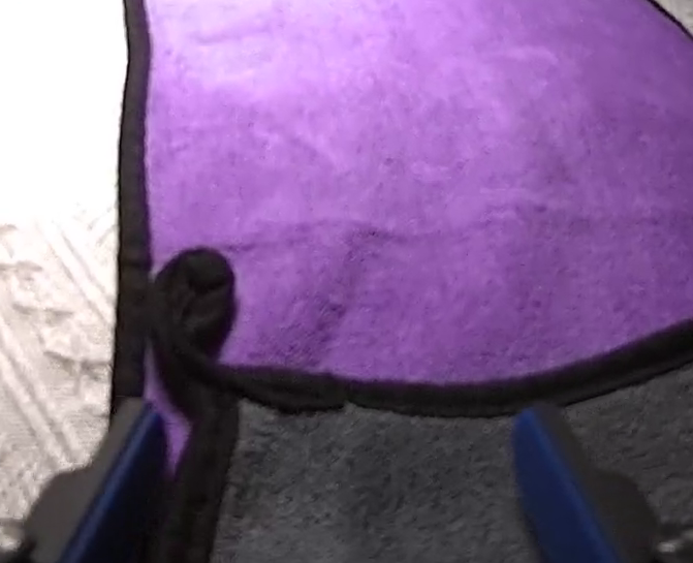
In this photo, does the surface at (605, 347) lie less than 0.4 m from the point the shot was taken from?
yes
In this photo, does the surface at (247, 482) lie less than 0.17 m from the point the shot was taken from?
yes
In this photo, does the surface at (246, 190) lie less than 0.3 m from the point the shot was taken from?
yes
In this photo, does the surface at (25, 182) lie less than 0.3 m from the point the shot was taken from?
yes
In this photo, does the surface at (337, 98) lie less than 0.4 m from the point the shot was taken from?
yes
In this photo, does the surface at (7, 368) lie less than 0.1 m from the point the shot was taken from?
no
